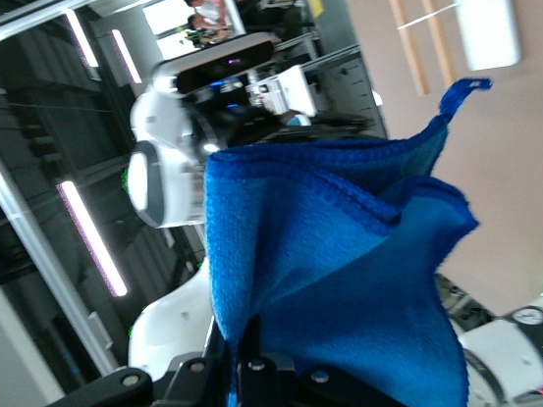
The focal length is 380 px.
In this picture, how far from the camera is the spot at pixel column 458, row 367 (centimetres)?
approx. 16.2 cm
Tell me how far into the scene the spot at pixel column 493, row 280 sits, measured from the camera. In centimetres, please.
approx. 95.4 cm
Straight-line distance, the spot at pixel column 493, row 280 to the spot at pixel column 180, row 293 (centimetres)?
approx. 92.4 cm
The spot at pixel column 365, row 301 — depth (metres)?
approx. 0.162 m
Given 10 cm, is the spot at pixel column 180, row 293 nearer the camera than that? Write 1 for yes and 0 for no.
0
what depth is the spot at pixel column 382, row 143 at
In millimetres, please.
approx. 147 mm
